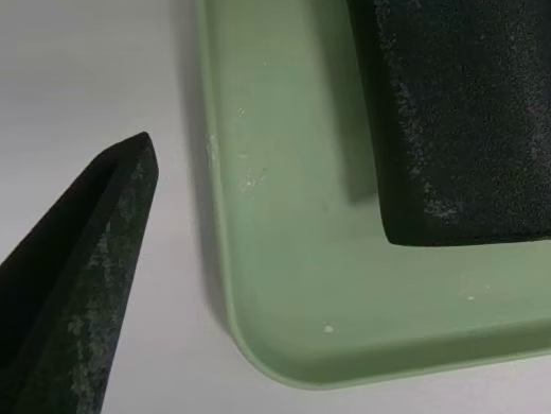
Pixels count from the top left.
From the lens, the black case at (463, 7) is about 0.188 m away.
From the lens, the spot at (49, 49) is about 0.217 m away.
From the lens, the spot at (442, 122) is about 0.198 m away.
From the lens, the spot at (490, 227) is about 0.206 m away.
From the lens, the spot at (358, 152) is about 0.232 m away.
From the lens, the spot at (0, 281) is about 0.090 m away.
